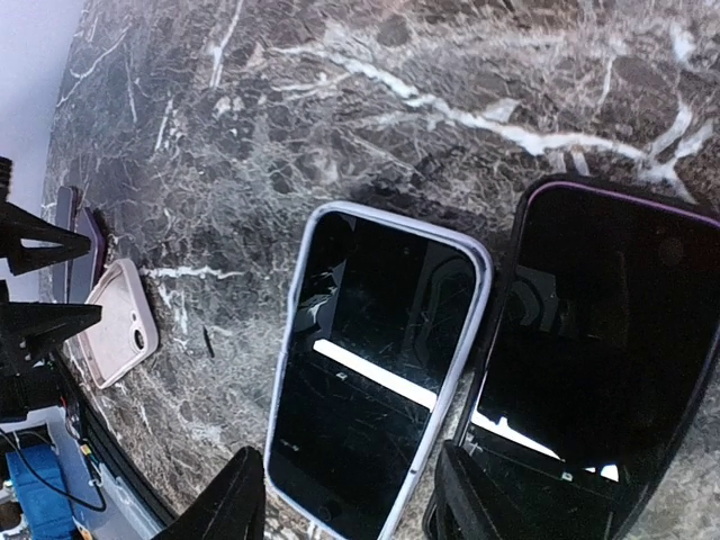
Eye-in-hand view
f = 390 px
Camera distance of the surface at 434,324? 12.6 centimeters.
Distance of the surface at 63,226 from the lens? 36.7 centimeters.
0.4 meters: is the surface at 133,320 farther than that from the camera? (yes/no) No.
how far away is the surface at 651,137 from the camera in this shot 9.3 centimeters.
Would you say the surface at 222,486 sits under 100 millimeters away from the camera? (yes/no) Yes.
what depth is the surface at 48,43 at 43.2 centimeters.
